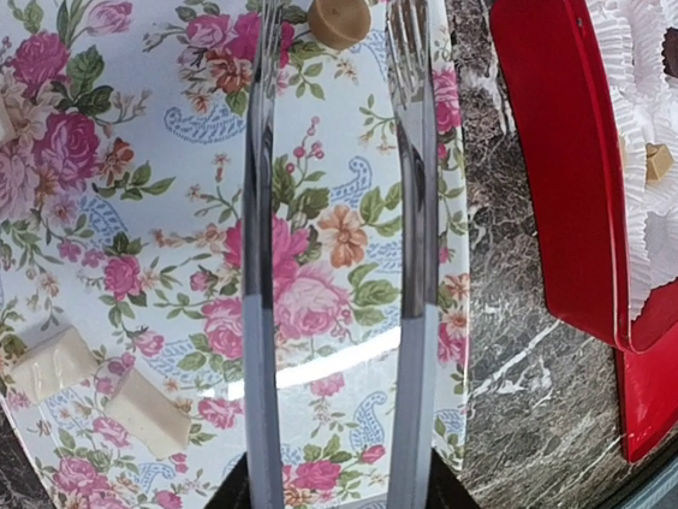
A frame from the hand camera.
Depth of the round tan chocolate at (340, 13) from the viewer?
Roughly 132 millimetres.

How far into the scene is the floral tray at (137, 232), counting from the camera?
Roughly 145 millimetres.

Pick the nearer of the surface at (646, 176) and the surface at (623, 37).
The surface at (623, 37).

